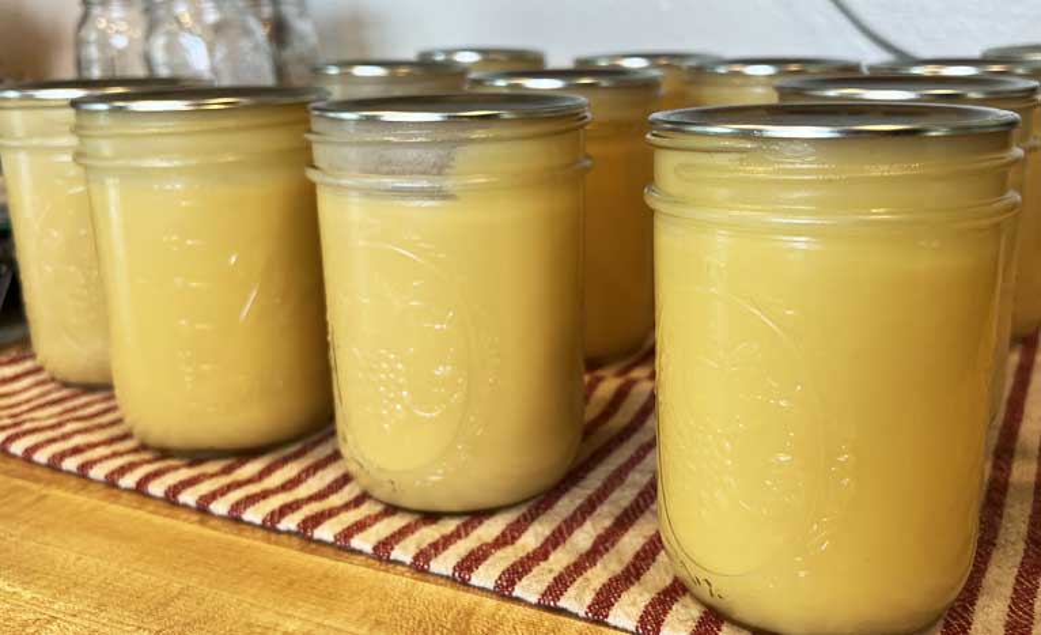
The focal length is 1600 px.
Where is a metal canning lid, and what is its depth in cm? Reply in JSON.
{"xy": [835, 121], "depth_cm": 39.8}
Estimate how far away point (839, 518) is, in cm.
39.1
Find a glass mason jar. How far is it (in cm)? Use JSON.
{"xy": [451, 291], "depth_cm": 44.5}
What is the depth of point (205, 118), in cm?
47.6
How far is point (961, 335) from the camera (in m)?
0.384
